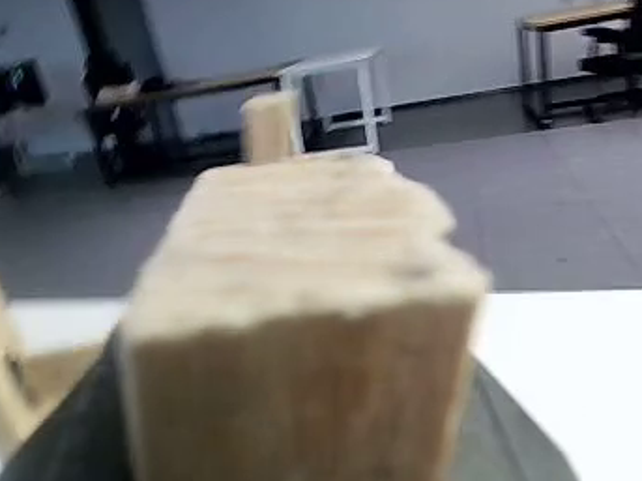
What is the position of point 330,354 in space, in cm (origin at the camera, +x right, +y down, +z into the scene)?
(0.1, 1.0, 5.2)

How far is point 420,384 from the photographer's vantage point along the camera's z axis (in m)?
0.055

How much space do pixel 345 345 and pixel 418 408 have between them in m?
0.010

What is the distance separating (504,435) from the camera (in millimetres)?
69

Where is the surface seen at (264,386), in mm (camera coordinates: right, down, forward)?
(-5, 14, 54)

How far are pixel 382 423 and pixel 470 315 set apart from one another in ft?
0.044

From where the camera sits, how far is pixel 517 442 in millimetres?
68

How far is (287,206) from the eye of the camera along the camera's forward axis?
0.079 metres

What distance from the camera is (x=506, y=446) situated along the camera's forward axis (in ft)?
0.221

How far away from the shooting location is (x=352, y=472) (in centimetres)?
5.7

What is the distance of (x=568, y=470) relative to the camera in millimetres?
66

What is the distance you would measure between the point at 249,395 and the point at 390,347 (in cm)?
1.4

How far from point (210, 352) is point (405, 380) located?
0.061 feet

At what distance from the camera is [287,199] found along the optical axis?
0.266 ft

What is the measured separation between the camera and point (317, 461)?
0.057m

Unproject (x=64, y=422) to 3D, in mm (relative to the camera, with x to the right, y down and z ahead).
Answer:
(-32, 22, 70)
